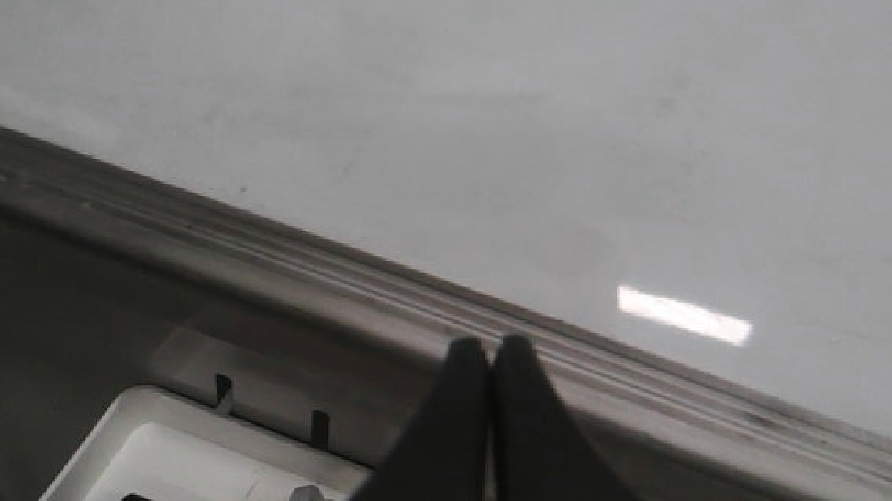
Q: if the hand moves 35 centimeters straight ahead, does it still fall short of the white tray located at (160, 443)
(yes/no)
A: no
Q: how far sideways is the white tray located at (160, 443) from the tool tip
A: 13.0 centimeters to the left
